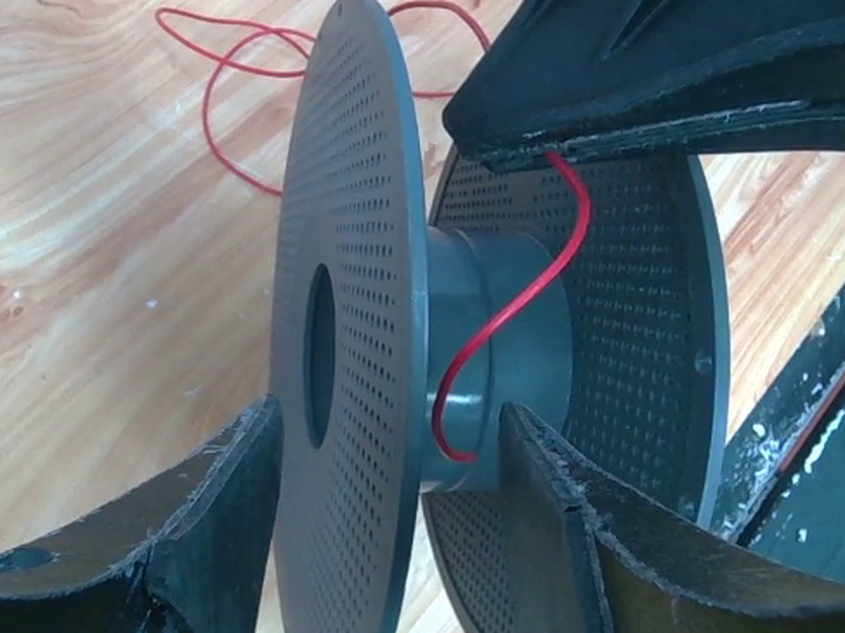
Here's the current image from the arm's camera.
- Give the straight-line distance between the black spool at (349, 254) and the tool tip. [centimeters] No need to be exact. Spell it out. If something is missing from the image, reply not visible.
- Four centimetres
